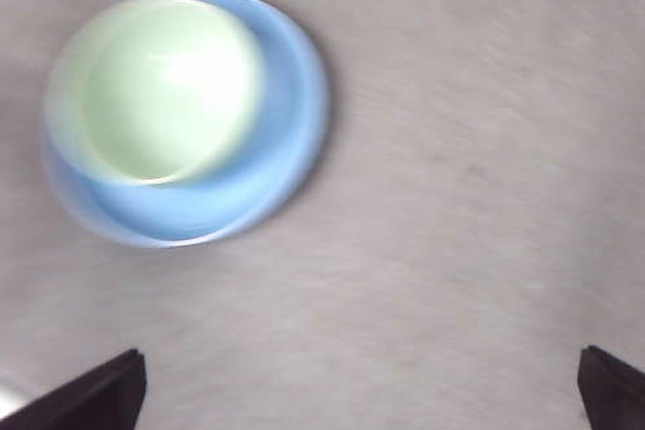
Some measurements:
| hand lateral shift for the blue plate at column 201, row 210 | 0.11 meters to the left |
| forward end effector travel left to the blue plate | 0.29 meters |
